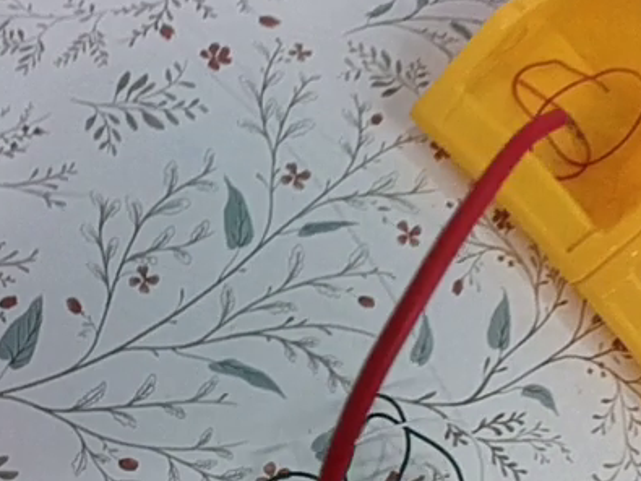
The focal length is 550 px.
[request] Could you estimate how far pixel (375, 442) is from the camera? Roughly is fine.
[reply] The camera is 0.24 meters from pixel (375, 442).
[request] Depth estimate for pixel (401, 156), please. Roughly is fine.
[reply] That's 0.29 meters.
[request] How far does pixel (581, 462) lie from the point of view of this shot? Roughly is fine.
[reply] Estimated at 0.26 meters.
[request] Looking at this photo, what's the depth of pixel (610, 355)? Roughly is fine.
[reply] Pixel (610, 355) sits about 0.28 meters away.
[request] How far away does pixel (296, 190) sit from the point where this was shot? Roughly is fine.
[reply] Close to 0.26 meters.
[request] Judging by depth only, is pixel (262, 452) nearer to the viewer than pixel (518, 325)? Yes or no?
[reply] Yes
